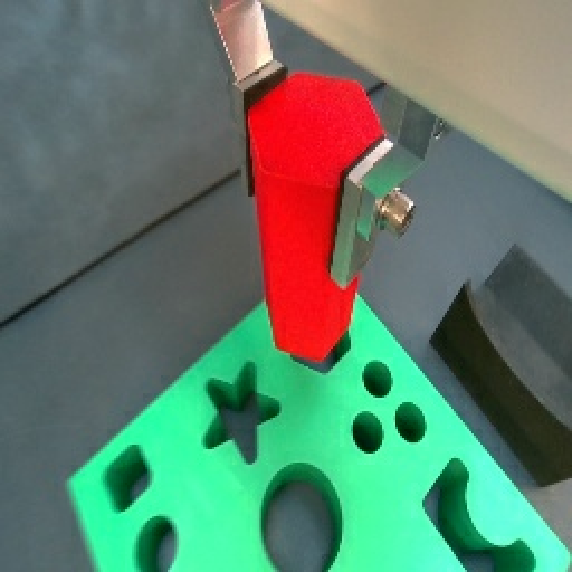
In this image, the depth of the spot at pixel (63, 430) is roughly 11.5 inches.
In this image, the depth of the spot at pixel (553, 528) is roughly 10.3 inches.
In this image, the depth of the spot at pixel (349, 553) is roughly 8.4 inches.
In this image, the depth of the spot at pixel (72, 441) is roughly 11.4 inches.
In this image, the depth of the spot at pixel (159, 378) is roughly 12.3 inches.
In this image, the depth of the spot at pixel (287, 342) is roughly 7.1 inches.
